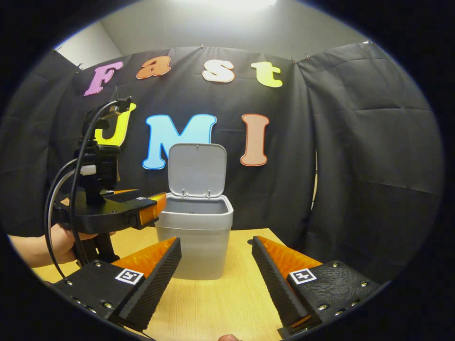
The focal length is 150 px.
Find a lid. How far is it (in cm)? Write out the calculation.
Pixel: (195, 159)
Endpoints: (167, 169), (225, 171)
Span in the image = √((225 - 167)² + (171 - 169)²) = 58 px
Real span ≈ 18.8 cm
Distance from the camera = focal length · real span / span in the image = 150 · 18.8 / 58 = 48.6 cm
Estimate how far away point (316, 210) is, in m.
0.65
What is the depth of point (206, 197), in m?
0.50
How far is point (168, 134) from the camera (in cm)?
64.8
